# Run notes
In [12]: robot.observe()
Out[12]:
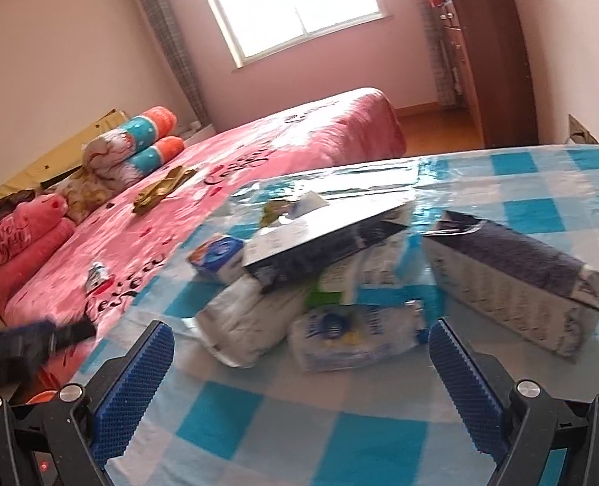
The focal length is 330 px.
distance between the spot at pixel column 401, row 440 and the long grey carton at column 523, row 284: 4.3 in
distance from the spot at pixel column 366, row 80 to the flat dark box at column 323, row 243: 102.1 in
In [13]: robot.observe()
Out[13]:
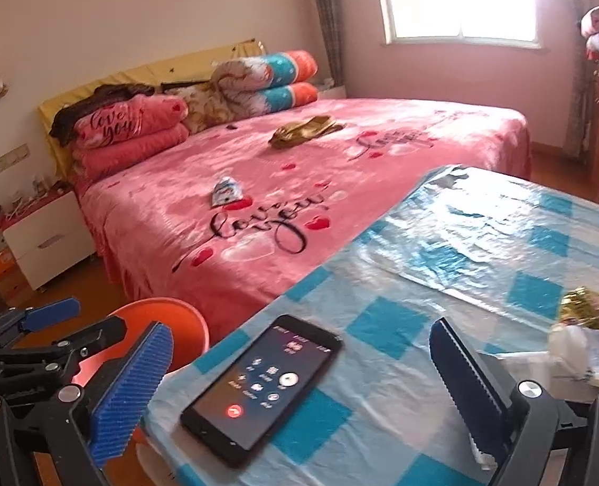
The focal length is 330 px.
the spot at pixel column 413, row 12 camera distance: 89.2 in
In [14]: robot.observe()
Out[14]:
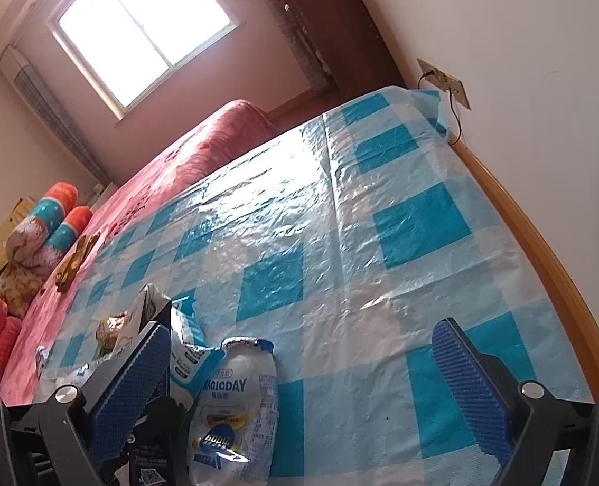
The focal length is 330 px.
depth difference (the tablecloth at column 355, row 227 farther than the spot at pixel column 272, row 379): 2.6 in
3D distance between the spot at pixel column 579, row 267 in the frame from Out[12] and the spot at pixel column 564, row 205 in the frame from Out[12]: 6.7 in
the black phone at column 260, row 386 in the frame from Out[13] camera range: 9.0 in
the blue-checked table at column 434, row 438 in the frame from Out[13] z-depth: 6.9 in
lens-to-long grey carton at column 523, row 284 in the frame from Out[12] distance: 5.7 in
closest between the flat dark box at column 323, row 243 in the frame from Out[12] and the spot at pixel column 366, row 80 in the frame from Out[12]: the flat dark box at column 323, row 243 in the frame from Out[12]
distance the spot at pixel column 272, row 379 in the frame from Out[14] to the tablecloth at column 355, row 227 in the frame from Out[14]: 4.7 in
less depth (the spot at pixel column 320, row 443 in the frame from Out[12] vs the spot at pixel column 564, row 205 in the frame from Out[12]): the spot at pixel column 320, row 443 in the frame from Out[12]
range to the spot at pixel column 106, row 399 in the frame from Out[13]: 2.7 in
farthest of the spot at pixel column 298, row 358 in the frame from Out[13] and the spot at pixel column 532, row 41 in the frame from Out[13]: the spot at pixel column 532, row 41 in the frame from Out[13]
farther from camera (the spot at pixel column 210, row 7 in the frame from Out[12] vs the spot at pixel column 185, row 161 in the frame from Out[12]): the spot at pixel column 210, row 7 in the frame from Out[12]
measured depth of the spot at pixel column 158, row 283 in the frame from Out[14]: 13.3 in
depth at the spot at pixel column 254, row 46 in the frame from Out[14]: 88.6 in
